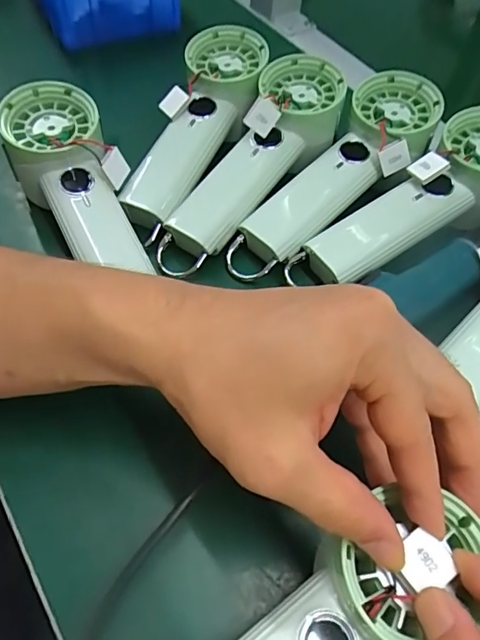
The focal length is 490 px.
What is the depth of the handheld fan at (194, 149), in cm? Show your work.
Endpoints: (245, 26), (146, 247)
Actual span ≈ 17.8 cm
Span in the image = √((245 - 146)² + (247 - 26)²) = 242 px
Depth = focal length × actual span / span in the image = 490 × 17.8 / 242 = 36.0 cm
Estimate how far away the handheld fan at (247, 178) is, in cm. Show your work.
Endpoints: (320, 58), (181, 278)
Actual span ≈ 18.1 cm
Span in the image = √((320 - 181)² + (278 - 58)²) = 260 px
Depth = focal length × actual span / span in the image = 490 × 18.1 / 260 = 34.1 cm
